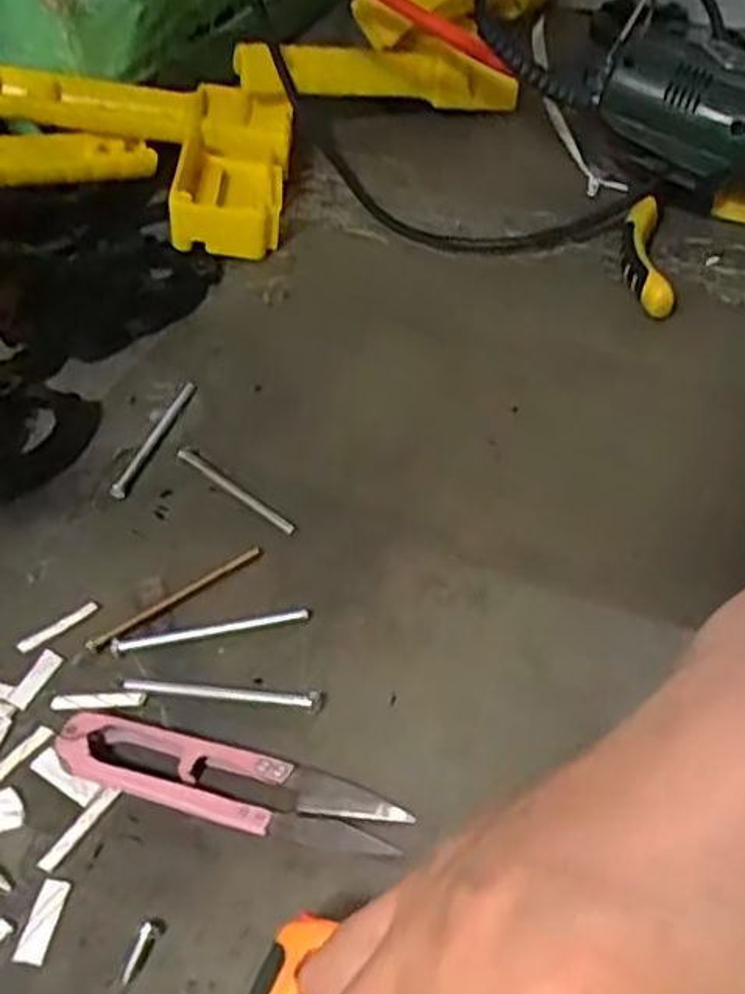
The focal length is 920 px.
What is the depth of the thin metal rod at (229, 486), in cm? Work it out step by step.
Edges: (179, 450), (294, 533)
Physical size: about 5.2 cm
Size in the image = sqrt((294 - 179)^2 + (533 - 450)^2) = 142 px
Depth = focal length * physical size / size in the image = 920 * 5.2 / 142 = 33.7 cm
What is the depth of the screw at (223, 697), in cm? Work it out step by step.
Edges: (121, 687), (324, 702)
Physical size: about 6.2 cm
Size in the image = sqrt((324 - 121)^2 + (702 - 687)^2) = 204 px
Depth = focal length * physical size / size in the image = 920 * 6.2 / 204 = 28.0 cm
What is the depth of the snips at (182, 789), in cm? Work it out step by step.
Edges: (60, 731), (408, 825)
Physical size: about 10.1 cm
Size in the image = sqrt((408 - 60)^2 + (825 - 731)^2) = 360 px
Depth = focal length * physical size / size in the image = 920 * 10.1 / 360 = 25.8 cm
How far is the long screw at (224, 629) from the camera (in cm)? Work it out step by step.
Edges: (109, 648), (311, 614)
Physical size: about 6.6 cm
Size in the image = sqrt((311 - 109)^2 + (648 - 614)^2) = 205 px
Depth = focal length * physical size / size in the image = 920 * 6.6 / 205 = 29.6 cm
